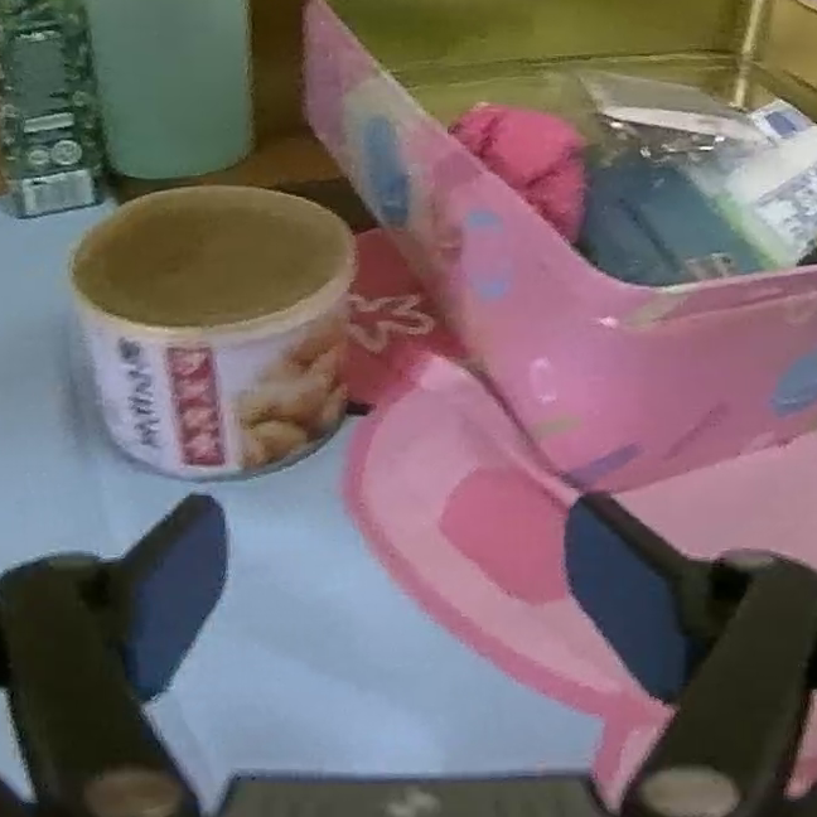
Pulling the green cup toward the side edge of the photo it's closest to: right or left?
left
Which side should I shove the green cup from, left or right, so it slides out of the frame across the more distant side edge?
left
